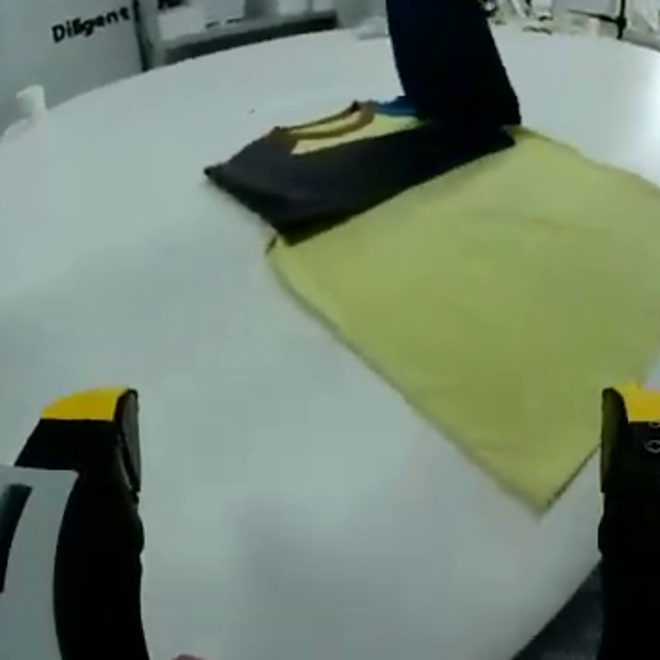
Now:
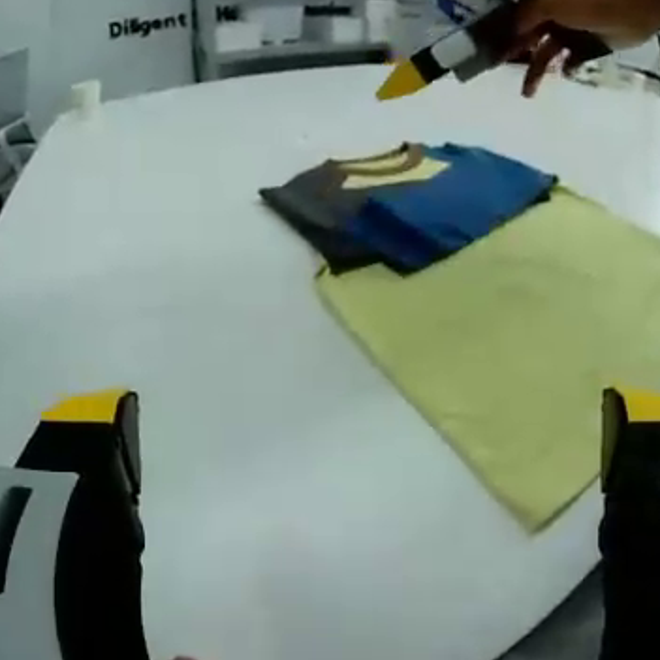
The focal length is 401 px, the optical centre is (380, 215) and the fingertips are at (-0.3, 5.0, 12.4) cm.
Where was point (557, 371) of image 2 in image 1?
[537, 331]
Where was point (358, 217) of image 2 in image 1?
[309, 182]
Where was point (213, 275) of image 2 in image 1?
[164, 264]
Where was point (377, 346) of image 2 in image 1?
[337, 318]
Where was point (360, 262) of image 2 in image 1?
[313, 229]
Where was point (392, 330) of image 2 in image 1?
[351, 298]
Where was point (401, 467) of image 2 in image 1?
[378, 452]
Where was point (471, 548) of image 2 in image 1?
[468, 539]
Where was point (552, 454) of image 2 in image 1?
[544, 426]
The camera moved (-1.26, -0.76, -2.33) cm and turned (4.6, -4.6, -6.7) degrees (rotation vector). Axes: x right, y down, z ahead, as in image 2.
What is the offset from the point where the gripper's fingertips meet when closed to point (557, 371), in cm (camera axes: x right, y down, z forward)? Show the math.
In image 1: (537, 331)
Lens distortion: too large to triangulate
Estimated depth ≈ 23.5 cm
Right of the camera ≈ 11.9 cm
Down from the camera ≈ 10.5 cm
Offset = (right, down, depth) - fingertips = (11.9, 10.5, 23.5) - (-0.3, 5.0, 12.4) = (12.2, 5.5, 11.1) cm
Between the fingers? no
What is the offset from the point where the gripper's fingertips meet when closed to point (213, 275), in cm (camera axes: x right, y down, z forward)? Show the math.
In image 1: (164, 264)
Lens distortion: too large to triangulate
Estimated depth ≈ 30.7 cm
Right of the camera ≈ -13.8 cm
Down from the camera ≈ 5.0 cm
Offset = (right, down, depth) - fingertips = (-13.8, 5.0, 30.7) - (-0.3, 5.0, 12.4) = (-13.5, 0.0, 18.3) cm
Between the fingers? no
